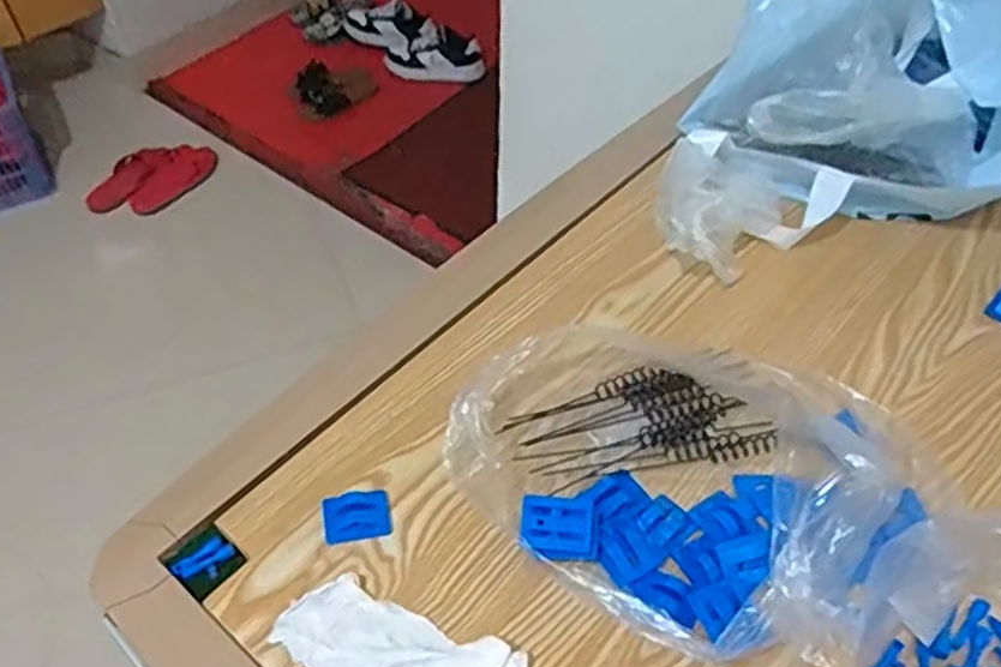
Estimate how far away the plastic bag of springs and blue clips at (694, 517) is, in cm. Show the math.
Endpoints: (464, 389), (850, 645)
Actual span ≈ 30.9 cm
Apparent span = sqrt((850 - 464)^2 + (645 - 389)^2) = 463 px
Focal length ≈ 830 px
Depth = focal length * actual span / apparent span = 830 * 30.9 / 463 = 55.4 cm
